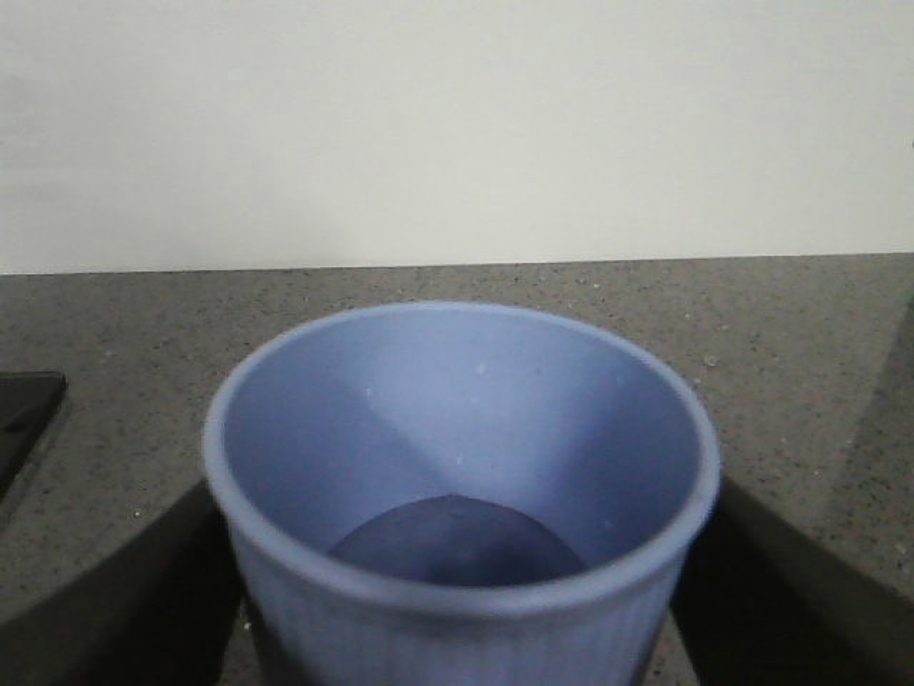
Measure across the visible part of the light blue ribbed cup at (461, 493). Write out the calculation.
True span ≈ 5.9 cm
Opposite edges: (213, 493), (717, 493)
Span in pixels = 717 - 213 = 504 px
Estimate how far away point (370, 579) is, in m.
0.065
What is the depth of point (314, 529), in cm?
11.8
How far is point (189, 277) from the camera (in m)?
0.382
